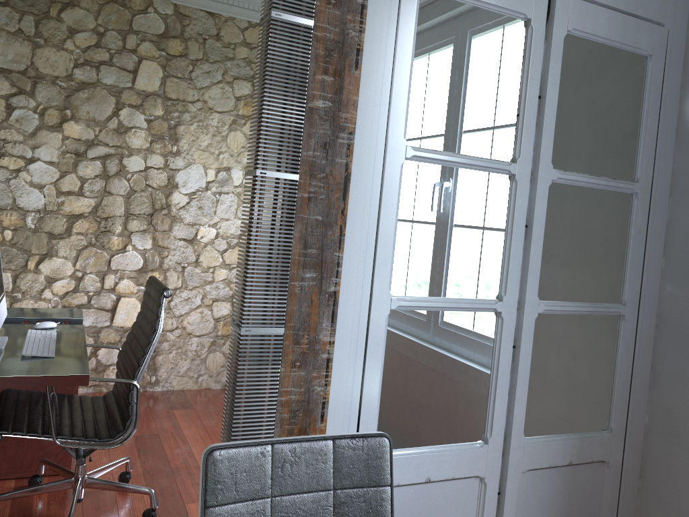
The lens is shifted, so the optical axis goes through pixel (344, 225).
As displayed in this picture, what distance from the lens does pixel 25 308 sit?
10.5 feet

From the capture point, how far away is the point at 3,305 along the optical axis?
257 cm

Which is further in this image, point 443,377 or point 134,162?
point 134,162

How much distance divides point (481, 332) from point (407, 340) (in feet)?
0.87

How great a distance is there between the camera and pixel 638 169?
210 cm

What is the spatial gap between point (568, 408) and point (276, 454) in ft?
3.96

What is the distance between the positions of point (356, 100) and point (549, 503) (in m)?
1.49

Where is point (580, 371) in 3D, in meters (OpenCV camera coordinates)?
(0.81, 0.50, 2.04)

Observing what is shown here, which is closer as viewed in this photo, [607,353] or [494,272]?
[494,272]

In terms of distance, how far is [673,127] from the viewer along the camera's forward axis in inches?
84.6

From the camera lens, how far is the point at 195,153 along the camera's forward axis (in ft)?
14.3

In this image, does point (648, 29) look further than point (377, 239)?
Yes

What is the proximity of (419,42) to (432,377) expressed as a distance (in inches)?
38.7

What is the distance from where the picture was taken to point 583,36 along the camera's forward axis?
6.42 ft

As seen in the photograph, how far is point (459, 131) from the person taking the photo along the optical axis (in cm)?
177

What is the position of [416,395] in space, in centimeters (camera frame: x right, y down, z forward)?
(21, 50, 176)

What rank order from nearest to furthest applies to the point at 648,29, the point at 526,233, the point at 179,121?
the point at 526,233
the point at 648,29
the point at 179,121

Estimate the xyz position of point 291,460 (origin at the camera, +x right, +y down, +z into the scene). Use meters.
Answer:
(-0.11, 0.49, 1.25)

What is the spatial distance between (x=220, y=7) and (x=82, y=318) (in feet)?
8.01

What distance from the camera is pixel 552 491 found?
2.02 m

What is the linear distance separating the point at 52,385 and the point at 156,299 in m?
0.55

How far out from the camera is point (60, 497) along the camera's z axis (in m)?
2.71

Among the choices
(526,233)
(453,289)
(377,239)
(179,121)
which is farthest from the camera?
(179,121)
